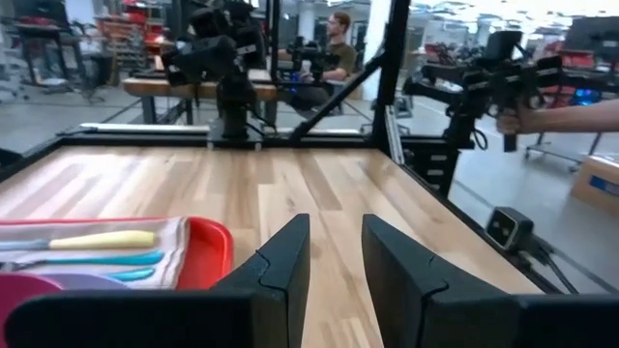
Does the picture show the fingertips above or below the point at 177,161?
Below
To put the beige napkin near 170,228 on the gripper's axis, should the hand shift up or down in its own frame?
Down
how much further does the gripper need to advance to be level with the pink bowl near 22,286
7.2 cm
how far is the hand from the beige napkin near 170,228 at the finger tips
33.2 cm
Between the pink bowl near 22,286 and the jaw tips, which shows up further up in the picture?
The jaw tips
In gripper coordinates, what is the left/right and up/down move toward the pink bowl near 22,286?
Left by 20.3 cm, down by 8.4 cm
